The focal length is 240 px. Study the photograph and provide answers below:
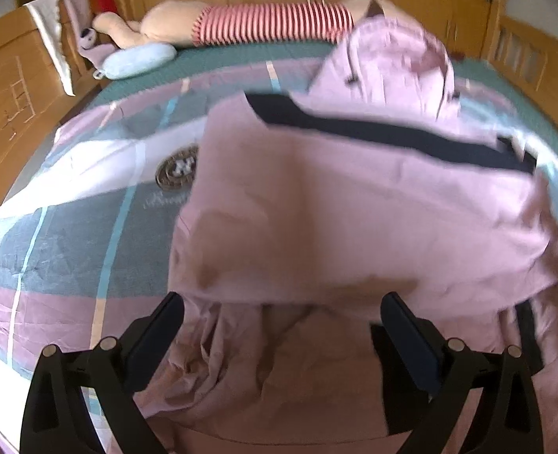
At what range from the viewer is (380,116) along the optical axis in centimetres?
19.0

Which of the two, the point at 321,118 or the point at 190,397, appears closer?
the point at 190,397

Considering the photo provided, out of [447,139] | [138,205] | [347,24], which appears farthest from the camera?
[347,24]

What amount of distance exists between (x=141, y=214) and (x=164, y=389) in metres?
0.203

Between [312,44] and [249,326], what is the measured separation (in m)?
0.847

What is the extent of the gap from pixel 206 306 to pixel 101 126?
519mm

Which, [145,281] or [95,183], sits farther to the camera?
[95,183]

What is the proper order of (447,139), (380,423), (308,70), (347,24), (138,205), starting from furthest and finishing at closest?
(347,24) → (308,70) → (138,205) → (447,139) → (380,423)

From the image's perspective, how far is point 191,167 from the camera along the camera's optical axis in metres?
0.288

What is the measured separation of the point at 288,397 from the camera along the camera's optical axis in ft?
0.380

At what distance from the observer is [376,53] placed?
1.395 ft

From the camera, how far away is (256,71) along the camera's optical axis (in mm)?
468

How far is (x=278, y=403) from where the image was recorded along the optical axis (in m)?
0.113

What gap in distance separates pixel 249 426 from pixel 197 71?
27.64 inches

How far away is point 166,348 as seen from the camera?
84mm

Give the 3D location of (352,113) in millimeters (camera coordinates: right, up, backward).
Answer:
(65, 100, -191)

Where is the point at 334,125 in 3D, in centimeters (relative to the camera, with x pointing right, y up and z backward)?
(4.5, 8.3, -18.3)

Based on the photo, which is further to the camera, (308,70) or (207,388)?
(308,70)

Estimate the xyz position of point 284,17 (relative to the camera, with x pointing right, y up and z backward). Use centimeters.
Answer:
(1.6, 69.2, -57.7)

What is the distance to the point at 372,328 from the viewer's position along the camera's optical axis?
151 millimetres

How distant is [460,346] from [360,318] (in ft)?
0.326

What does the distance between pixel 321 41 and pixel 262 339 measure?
912mm

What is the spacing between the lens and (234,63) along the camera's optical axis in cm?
53.3
